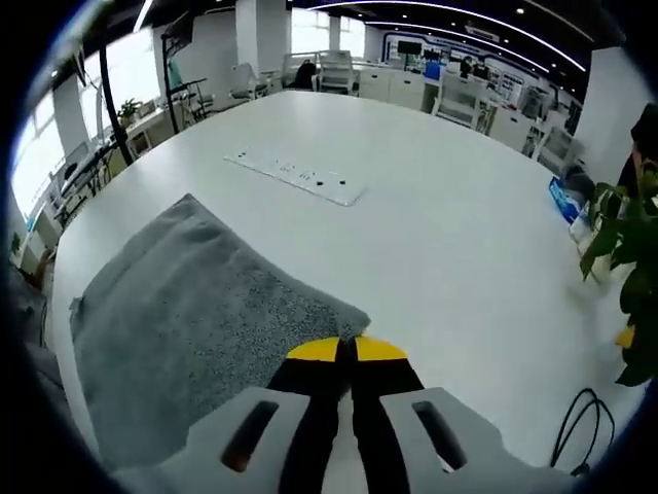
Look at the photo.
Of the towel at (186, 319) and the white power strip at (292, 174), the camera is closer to the towel.
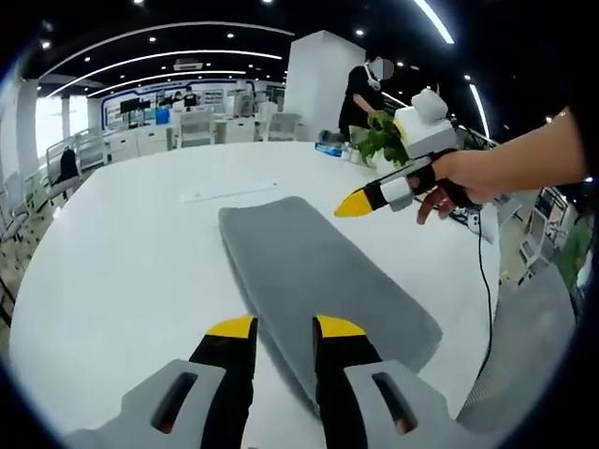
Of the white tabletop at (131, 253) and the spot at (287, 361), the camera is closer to the spot at (287, 361).
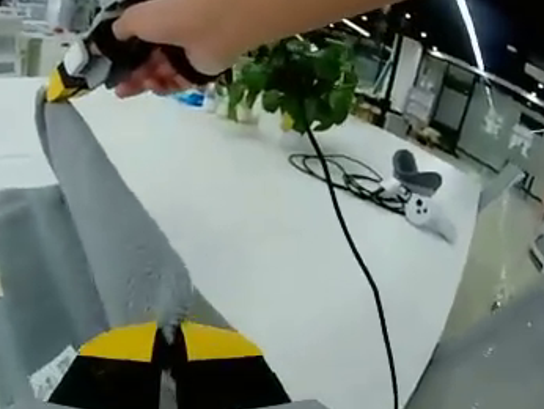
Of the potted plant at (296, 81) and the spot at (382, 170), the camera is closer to the potted plant at (296, 81).
